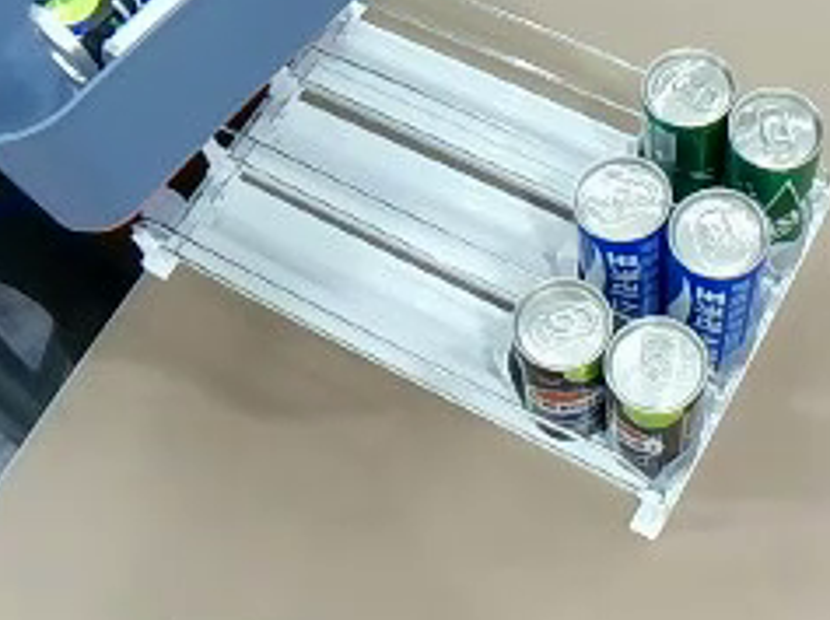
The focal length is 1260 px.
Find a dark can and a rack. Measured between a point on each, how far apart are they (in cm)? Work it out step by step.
Dark can: pixel (656, 359), depth: about 62.3 cm
Rack: pixel (386, 201), depth: about 81.7 cm
Offset in the image plane: about 17.9 cm
Depth offset = 81.7 - 62.3 = 19.4 cm
Total distance = sqrt(offset in the image plane^2 + depth offset^2) = sqrt(17.9^2 + 19.4^2) = 26.4 cm
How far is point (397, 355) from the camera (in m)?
0.77
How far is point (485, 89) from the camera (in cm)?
84.9
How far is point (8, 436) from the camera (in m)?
1.71
